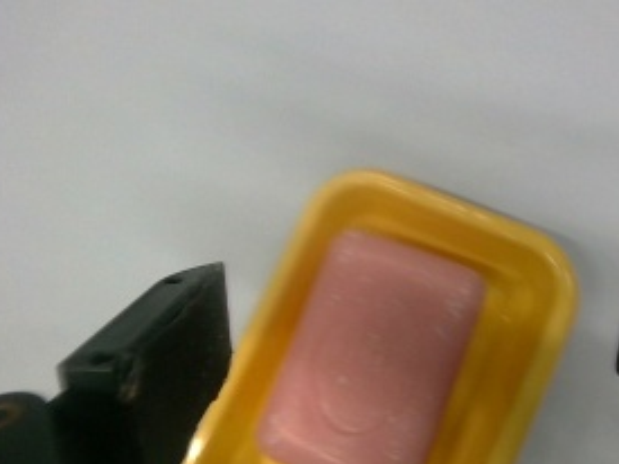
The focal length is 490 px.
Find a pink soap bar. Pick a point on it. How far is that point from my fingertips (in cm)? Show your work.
Where the fingertips would meet: pixel (413, 298), depth ≈ 11.2 cm
Pink soap bar: pixel (390, 311), depth ≈ 15.0 cm
Forward = object depth - fingertip depth = 15.0 - 11.2 = 3.8 cm
Right of the fingertips ≈ -0.4 cm
Down from the fingertips ≈ 0.6 cm
Distance = sqrt(forward^2 + right^2 + down^2) = sqrt(3.8^2 + (-0.4)^2 + 0.6^2) = 3.9 cm
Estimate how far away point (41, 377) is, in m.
0.206
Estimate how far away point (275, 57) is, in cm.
22.5
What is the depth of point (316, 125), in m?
0.215
